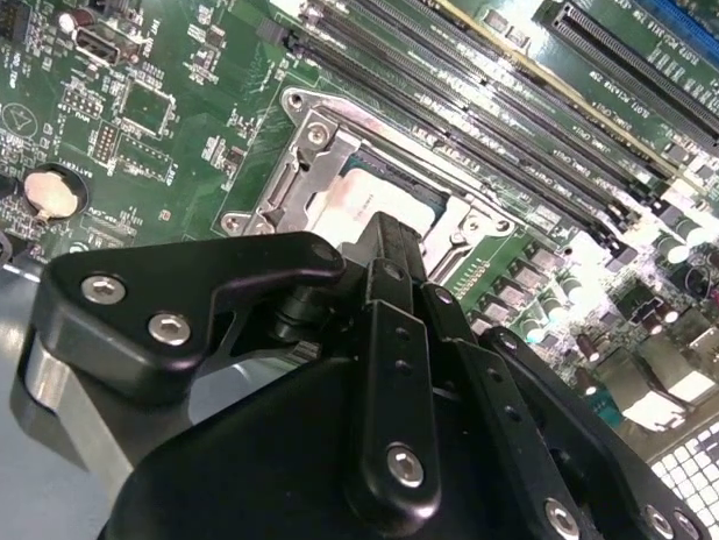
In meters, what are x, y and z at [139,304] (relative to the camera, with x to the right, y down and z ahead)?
(-0.036, 0.006, 0.074)

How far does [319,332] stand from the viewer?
4.58 inches

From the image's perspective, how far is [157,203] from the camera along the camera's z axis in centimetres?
18.5

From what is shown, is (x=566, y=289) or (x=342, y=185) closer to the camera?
(x=342, y=185)

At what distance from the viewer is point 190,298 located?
0.264ft

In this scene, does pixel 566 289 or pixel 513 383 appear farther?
pixel 566 289

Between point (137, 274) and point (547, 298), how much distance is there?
17.7 centimetres

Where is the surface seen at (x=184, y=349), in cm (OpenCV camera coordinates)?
(-2.7, 1.2, 7.1)

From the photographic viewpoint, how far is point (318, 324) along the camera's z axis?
0.378 feet

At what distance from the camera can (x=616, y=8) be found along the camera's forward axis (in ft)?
0.482

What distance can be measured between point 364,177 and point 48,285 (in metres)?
0.119

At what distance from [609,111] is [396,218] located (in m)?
0.085

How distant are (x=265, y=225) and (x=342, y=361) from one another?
10.5 centimetres

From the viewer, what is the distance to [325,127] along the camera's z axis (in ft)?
0.532

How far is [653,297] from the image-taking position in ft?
0.633

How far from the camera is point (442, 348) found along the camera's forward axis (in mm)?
108

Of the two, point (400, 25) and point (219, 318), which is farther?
point (400, 25)

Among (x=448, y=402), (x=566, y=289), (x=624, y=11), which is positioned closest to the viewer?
(x=448, y=402)

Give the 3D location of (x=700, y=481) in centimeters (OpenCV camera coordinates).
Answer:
(14.0, 8.7, 18.9)

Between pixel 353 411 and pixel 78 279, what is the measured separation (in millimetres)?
49

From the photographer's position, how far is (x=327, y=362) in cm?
9.0

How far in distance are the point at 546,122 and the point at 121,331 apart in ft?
0.505

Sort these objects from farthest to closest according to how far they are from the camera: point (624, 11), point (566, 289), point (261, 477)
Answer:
point (566, 289) → point (624, 11) → point (261, 477)
